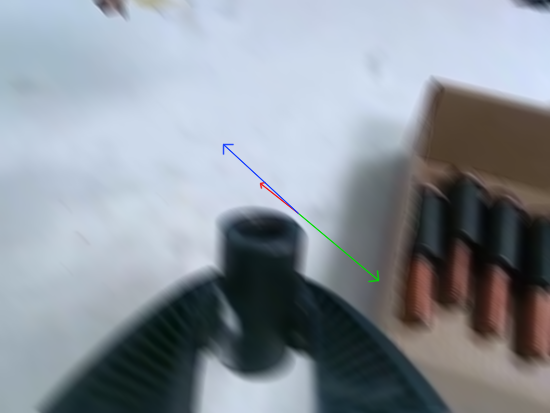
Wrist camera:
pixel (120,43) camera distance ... 32.9 centimeters.
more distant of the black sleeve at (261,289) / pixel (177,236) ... Pixel (177,236).
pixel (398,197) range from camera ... 24.5 centimeters.
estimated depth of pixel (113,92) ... 29.9 centimeters.
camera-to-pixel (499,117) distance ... 24.3 centimeters.
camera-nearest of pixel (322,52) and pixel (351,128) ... Pixel (351,128).
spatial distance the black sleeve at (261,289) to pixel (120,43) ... 26.2 centimeters.
